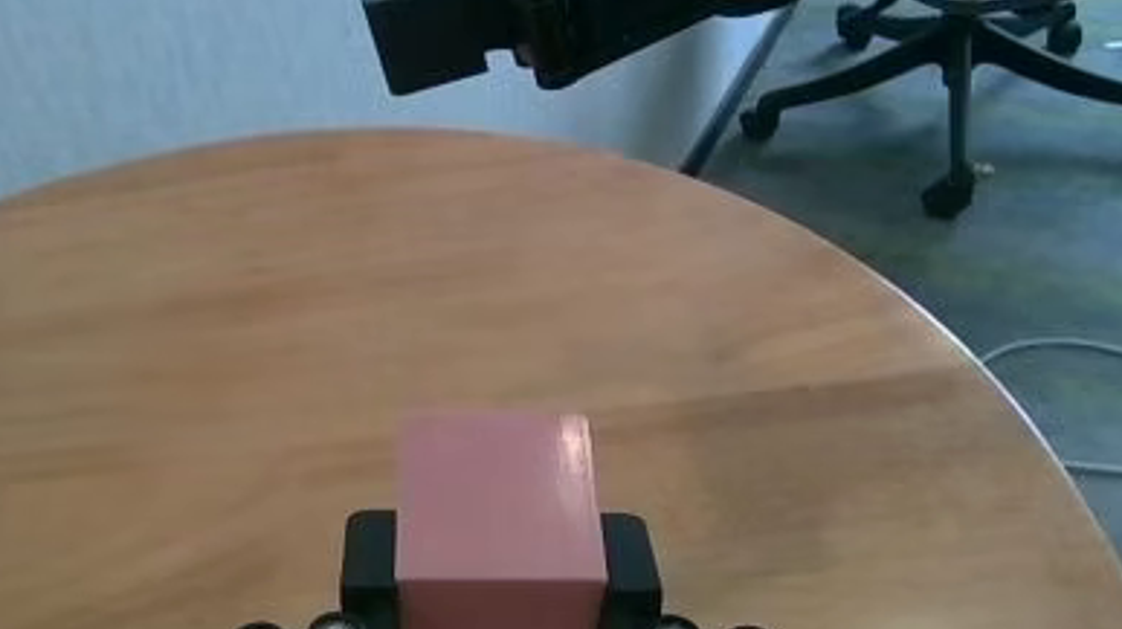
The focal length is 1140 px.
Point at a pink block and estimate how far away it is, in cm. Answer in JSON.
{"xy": [500, 549], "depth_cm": 15.9}
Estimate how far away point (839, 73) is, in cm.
186.7
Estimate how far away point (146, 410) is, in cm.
43.1
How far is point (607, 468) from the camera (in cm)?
36.8
